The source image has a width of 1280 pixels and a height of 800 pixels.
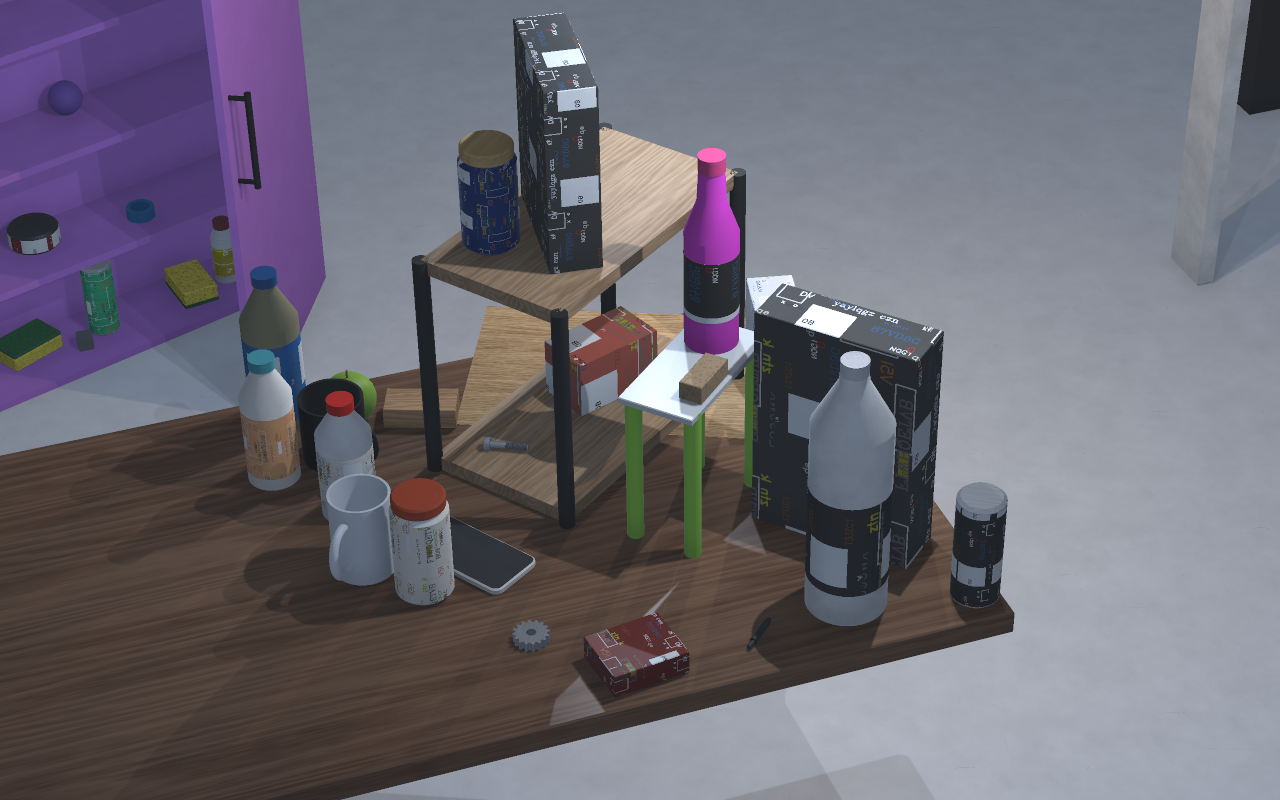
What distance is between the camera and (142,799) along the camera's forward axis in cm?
259.3

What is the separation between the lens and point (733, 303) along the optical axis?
9.287 ft

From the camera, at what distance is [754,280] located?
125.74 inches

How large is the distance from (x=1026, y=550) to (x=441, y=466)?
52.68 inches

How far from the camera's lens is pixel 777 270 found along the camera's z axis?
4705 mm

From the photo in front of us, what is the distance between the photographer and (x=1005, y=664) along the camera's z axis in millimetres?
3850

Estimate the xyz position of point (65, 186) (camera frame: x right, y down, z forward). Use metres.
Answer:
(-0.967, -0.359, 4.464)

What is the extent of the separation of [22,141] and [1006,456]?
1662 millimetres

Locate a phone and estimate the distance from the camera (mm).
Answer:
(486,559), 2872 mm

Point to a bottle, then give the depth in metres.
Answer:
(342, 443), 2.875 metres

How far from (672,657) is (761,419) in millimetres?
298

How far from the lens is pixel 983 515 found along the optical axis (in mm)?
2729

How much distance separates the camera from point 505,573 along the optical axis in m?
2.852

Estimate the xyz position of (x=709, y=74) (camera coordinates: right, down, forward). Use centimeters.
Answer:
(13.9, -64.9, 528.7)

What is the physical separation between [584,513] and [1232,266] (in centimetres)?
210.1

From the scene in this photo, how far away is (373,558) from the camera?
2.834 m

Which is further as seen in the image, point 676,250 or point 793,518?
point 676,250

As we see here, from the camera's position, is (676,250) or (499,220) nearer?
(499,220)

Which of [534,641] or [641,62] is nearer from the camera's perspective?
[534,641]
